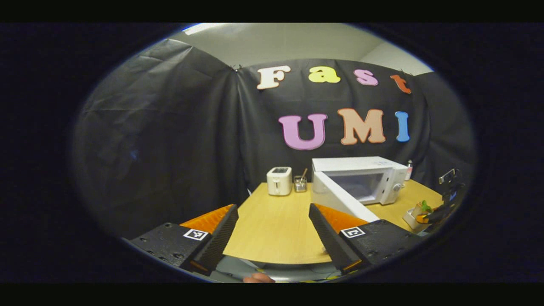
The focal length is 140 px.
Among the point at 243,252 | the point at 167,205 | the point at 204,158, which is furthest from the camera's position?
the point at 204,158

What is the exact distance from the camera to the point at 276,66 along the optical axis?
75.1 cm

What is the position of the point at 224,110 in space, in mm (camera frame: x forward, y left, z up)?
(794, 310, 344)

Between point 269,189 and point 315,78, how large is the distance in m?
0.860

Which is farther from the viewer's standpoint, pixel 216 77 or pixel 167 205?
pixel 216 77

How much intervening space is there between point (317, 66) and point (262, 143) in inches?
29.61

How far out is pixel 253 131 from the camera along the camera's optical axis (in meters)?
0.890

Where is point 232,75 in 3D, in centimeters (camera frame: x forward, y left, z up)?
(82.9, 30.5, 71.3)

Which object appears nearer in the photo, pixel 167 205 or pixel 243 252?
pixel 243 252

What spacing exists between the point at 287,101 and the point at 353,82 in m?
0.529

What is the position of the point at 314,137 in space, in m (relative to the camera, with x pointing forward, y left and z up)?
(0.826, -0.269, 0.138)

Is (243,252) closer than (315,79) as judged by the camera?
Yes

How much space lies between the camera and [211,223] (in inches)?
3.77

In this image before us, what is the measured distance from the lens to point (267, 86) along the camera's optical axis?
2.631 feet

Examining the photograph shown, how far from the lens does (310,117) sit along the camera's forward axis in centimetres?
80.2

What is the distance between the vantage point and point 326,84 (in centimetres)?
73.8

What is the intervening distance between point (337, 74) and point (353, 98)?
0.758ft

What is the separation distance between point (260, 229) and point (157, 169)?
0.510 m

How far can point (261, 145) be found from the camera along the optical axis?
903 millimetres

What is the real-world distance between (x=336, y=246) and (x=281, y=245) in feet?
1.288

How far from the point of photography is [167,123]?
1.480 feet

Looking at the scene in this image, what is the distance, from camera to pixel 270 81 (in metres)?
0.790

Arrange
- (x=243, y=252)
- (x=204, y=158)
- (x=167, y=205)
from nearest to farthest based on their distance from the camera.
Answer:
(x=243, y=252)
(x=167, y=205)
(x=204, y=158)
